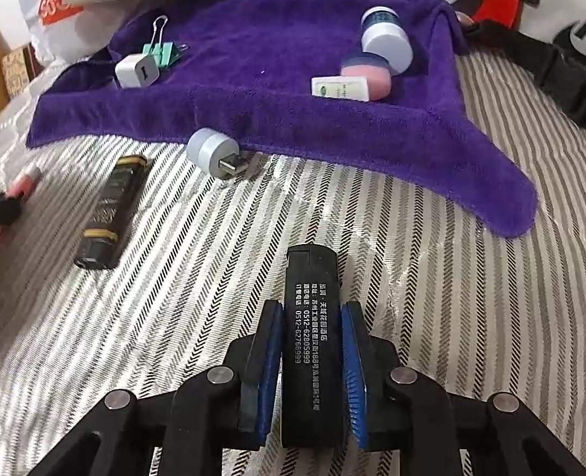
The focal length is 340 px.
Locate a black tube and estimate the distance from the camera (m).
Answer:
[111, 211], 0.165 m

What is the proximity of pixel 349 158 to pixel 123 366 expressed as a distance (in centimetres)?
15.0

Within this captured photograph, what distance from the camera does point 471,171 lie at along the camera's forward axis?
0.460 ft

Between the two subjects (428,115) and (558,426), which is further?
(428,115)

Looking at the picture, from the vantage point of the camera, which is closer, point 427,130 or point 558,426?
point 558,426

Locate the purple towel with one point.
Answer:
(278, 88)

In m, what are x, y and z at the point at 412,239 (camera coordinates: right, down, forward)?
(0.054, 0.001, 0.146)

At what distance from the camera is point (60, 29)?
0.31 m

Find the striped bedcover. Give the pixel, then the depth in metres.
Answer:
(552,291), 0.121 metres

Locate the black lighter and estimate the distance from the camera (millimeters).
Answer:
[312, 346], 108 millimeters

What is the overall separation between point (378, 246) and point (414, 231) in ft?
0.06

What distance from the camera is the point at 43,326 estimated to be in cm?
13.9

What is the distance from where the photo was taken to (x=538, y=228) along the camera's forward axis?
14.0 centimetres

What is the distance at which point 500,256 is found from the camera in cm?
13.5

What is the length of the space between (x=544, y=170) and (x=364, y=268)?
137mm

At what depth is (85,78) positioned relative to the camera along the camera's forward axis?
0.843 ft

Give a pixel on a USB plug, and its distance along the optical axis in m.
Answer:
[213,151], 0.167 m

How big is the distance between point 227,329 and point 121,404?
7.0 centimetres

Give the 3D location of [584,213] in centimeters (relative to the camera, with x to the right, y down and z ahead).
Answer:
(16.8, -1.2, 14.1)

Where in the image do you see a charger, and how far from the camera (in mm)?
[136,70], 240 mm

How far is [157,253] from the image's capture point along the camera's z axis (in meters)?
0.16

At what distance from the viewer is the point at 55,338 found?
0.14 meters

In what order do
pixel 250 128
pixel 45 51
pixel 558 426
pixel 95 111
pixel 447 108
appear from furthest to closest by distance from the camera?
pixel 45 51
pixel 95 111
pixel 250 128
pixel 447 108
pixel 558 426
